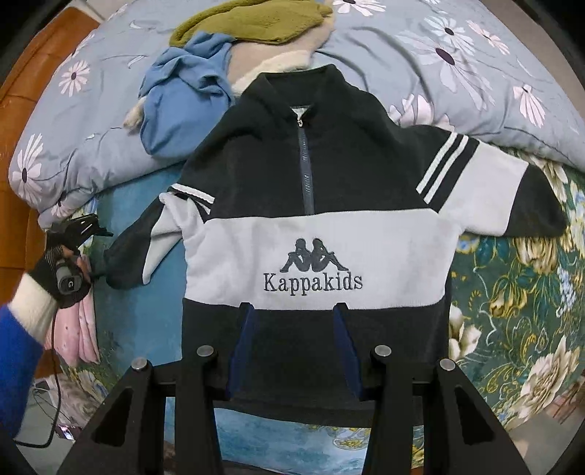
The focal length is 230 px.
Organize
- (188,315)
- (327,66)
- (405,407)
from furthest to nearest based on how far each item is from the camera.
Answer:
(188,315) > (327,66) > (405,407)

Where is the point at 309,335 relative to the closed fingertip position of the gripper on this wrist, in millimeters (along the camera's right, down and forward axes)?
(22, 71, 144)

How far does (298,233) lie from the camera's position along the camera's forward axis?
0.287 m

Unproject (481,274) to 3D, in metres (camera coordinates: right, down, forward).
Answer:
(0.274, 0.033, 0.239)

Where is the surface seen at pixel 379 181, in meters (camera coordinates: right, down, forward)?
(0.109, -0.088, 0.256)

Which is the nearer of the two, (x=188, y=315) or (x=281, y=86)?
(x=281, y=86)

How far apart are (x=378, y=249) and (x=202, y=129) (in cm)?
28.9

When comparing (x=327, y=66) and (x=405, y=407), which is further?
(x=327, y=66)

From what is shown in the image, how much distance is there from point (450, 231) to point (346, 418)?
0.287 m

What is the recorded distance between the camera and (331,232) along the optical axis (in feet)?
0.915

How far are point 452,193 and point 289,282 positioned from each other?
0.824ft

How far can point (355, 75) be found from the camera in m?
0.256

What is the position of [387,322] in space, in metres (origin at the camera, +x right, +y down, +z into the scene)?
(0.117, 0.086, 0.248)

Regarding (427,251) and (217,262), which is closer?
(427,251)

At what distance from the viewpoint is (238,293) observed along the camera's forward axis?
29.1 cm

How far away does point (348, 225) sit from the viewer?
273 millimetres

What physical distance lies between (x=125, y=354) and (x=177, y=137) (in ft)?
1.478

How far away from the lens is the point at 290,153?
27.0cm

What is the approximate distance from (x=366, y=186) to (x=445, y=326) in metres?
0.210

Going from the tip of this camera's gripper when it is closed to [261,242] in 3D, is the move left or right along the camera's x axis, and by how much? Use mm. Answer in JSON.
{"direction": "left", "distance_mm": 40}

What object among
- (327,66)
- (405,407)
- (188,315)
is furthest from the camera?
(188,315)

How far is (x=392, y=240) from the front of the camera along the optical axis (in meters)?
0.253

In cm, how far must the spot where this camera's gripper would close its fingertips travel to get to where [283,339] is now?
16.9

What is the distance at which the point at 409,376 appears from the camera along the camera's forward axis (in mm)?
60

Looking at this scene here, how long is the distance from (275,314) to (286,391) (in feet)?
0.375

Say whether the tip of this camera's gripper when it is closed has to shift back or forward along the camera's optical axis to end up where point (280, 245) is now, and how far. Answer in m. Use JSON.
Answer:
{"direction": "forward", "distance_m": 0.160}

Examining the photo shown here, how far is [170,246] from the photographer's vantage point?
335 mm
